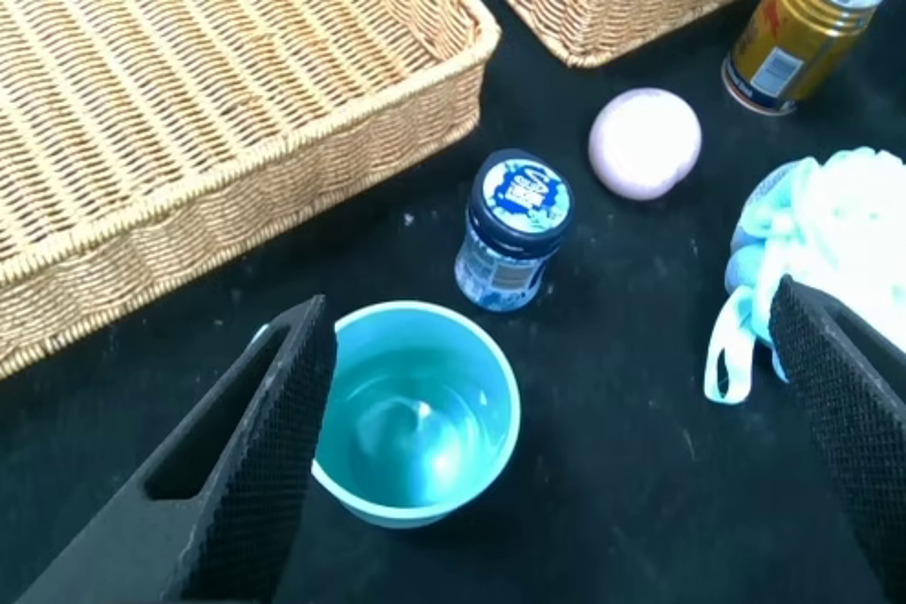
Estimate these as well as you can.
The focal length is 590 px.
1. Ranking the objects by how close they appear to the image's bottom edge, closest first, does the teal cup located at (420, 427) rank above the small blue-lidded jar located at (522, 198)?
yes
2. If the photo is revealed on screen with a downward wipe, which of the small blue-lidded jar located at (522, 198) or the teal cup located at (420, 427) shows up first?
the small blue-lidded jar
